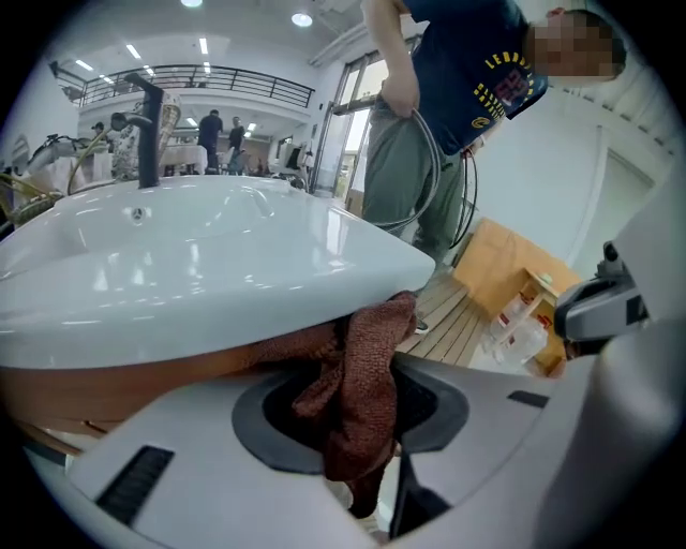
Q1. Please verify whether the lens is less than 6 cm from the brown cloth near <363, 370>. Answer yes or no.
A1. no

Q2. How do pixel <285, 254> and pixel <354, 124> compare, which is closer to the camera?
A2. It looks like pixel <285, 254> is nearer.

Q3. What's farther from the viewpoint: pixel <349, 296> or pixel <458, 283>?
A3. Pixel <458, 283> is more distant.

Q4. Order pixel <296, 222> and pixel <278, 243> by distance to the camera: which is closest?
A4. I'd say pixel <278, 243>.

